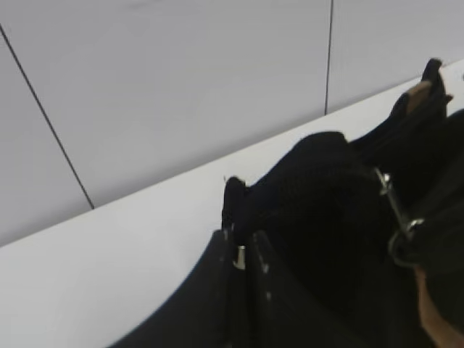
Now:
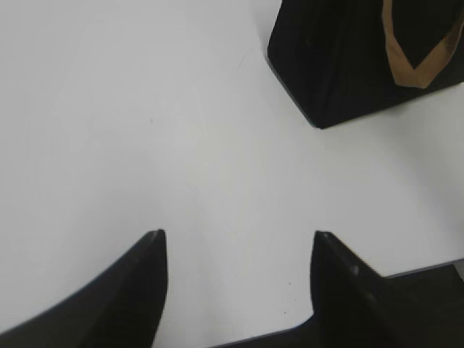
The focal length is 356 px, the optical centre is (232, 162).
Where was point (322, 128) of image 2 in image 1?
out of view
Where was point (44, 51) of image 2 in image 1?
out of view
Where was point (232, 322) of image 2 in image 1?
out of view
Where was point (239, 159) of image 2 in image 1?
out of view
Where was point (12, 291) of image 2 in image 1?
out of view
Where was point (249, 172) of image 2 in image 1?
out of view
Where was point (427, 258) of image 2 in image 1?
out of view
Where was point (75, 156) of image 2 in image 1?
out of view
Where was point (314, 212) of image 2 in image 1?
out of view
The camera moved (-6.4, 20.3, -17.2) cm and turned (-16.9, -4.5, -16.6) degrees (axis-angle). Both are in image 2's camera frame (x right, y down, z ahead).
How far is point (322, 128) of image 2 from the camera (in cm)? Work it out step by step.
Match in image 1: out of view, so can't triangulate
Estimated depth ≈ 44.7 cm
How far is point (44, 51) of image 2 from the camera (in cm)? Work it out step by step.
Match in image 1: out of view, so can't triangulate
Estimated depth ≈ 51.3 cm
